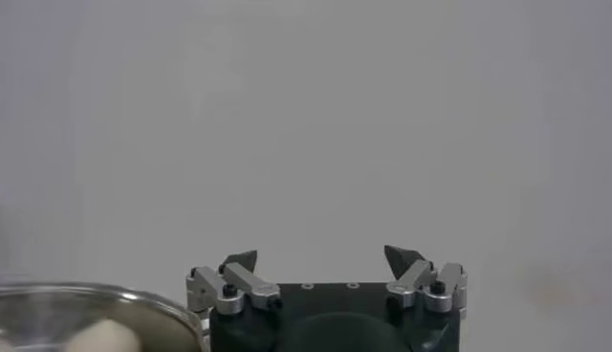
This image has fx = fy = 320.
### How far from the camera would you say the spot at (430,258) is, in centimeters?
50.0 cm

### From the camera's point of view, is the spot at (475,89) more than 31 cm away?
yep

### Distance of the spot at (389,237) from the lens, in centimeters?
51.3 cm

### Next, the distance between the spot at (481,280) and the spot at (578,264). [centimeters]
13.4 cm

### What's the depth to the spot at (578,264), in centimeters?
45.5 cm

